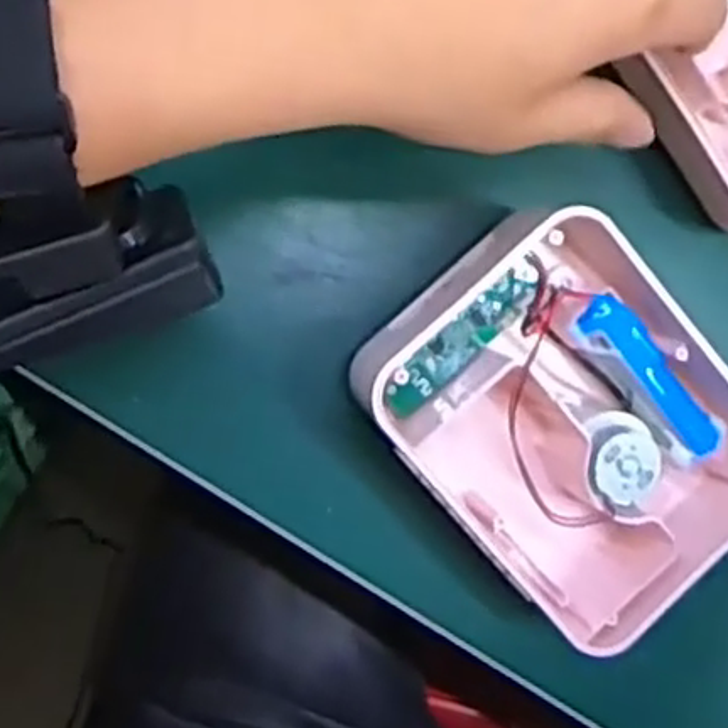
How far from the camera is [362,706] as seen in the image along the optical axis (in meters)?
0.598

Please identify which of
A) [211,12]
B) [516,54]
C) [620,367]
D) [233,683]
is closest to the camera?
[211,12]

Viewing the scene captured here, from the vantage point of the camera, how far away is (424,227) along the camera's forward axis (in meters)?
0.392

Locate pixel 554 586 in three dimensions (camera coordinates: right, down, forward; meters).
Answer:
(0.067, 0.078, 0.388)

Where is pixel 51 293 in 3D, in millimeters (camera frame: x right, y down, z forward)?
(-78, -18, 262)

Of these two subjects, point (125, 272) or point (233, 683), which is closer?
point (125, 272)

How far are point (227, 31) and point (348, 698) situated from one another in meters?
0.435

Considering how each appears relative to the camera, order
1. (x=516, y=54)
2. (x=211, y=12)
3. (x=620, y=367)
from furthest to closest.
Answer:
(x=620, y=367), (x=516, y=54), (x=211, y=12)

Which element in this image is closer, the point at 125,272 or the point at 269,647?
the point at 125,272

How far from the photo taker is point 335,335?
1.299 ft

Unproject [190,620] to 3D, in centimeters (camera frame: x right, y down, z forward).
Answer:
(-8.9, 13.0, 54.9)

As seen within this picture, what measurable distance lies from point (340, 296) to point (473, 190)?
2.46 inches

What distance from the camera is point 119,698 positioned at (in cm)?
55.5

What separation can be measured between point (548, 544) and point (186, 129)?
0.729 feet

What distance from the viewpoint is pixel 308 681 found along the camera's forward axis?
0.581 m

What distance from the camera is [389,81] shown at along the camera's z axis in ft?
0.858

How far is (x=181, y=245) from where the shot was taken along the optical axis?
270 mm

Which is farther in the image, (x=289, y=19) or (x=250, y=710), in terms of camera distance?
(x=250, y=710)

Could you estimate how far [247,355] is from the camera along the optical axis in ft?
1.276

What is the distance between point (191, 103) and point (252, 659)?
0.383 m

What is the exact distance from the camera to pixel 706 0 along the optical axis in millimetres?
295

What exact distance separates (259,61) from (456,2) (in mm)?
53

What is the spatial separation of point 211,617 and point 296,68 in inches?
14.44
